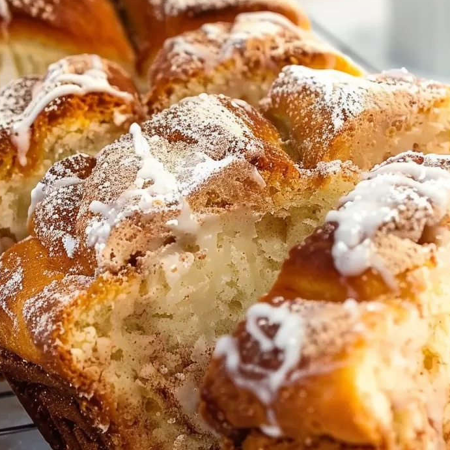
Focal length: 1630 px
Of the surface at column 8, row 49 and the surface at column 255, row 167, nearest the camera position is the surface at column 255, row 167.
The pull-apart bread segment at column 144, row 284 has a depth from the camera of 15.3in.
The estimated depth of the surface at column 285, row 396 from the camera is 13.6in.
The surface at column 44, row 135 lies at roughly 17.5in from the camera.
